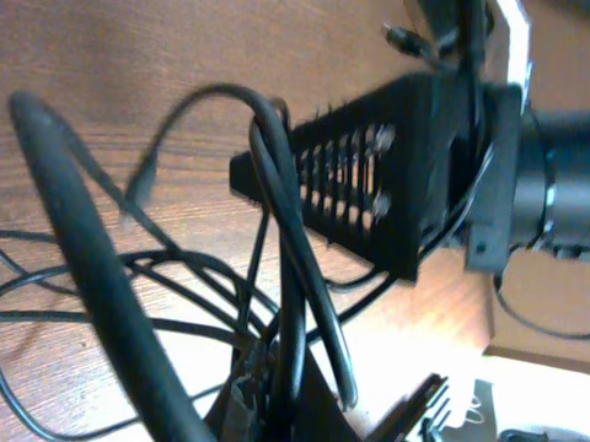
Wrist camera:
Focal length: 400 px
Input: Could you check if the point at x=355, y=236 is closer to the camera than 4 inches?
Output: no
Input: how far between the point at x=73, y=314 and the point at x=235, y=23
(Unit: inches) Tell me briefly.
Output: roughly 10.0 inches
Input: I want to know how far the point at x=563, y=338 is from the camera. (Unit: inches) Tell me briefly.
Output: Around 30.7 inches.
